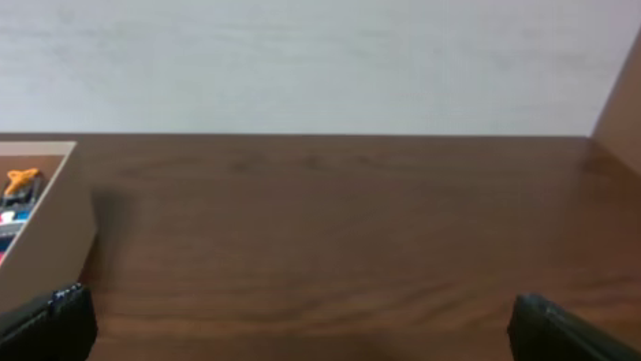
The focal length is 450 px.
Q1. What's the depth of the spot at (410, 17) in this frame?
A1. 58 centimeters

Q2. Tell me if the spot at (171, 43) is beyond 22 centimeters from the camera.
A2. yes

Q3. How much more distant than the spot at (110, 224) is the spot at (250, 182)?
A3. 9 centimeters

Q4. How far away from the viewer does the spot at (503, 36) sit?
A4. 62 centimeters

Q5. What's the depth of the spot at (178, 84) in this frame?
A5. 59 centimeters

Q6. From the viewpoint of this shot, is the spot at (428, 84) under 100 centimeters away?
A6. yes

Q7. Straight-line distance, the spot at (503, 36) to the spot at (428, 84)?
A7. 12 centimeters

